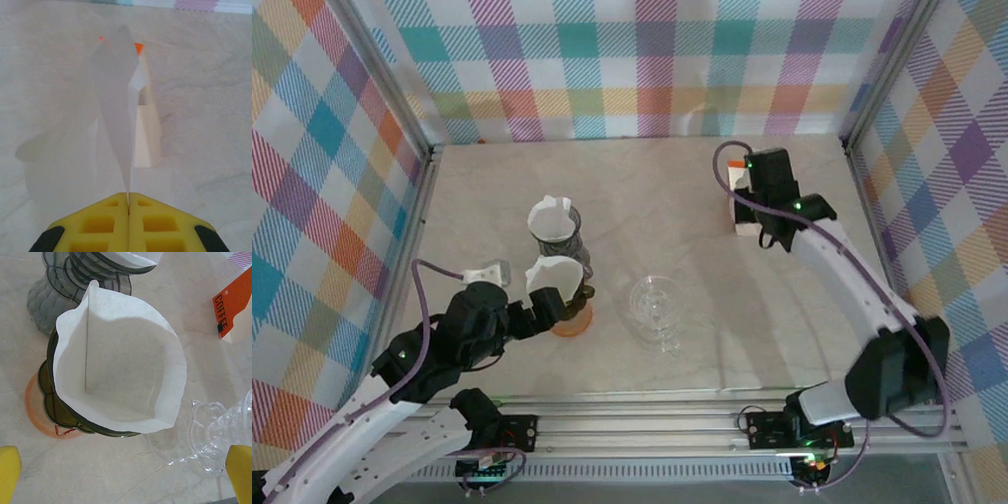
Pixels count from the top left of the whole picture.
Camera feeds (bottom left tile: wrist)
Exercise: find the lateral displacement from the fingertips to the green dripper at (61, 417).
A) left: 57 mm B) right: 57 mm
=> A
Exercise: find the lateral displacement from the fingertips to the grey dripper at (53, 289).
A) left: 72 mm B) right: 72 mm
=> A
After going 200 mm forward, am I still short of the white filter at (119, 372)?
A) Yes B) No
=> B
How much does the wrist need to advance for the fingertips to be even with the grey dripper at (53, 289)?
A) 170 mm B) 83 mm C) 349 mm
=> A
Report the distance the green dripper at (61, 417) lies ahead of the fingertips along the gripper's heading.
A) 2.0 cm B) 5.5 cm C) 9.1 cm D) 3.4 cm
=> C
